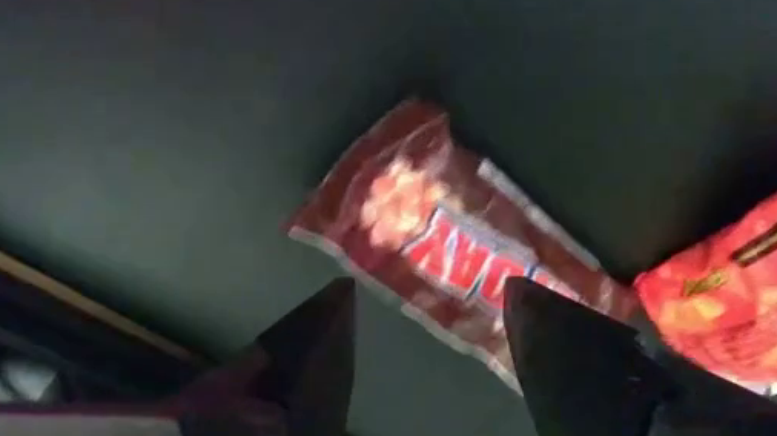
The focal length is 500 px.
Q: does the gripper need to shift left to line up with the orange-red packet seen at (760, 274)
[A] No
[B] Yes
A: [A] No
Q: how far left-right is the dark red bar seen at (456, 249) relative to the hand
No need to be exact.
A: 8 mm to the right
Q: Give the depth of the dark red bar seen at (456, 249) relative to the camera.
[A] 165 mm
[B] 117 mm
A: [B] 117 mm
